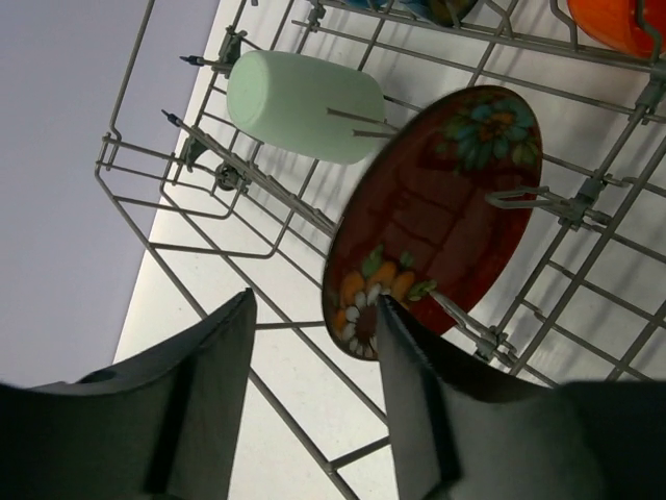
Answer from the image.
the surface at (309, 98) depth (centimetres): 27.6
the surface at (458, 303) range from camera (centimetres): 27.0
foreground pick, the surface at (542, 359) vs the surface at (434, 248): surface at (434, 248)
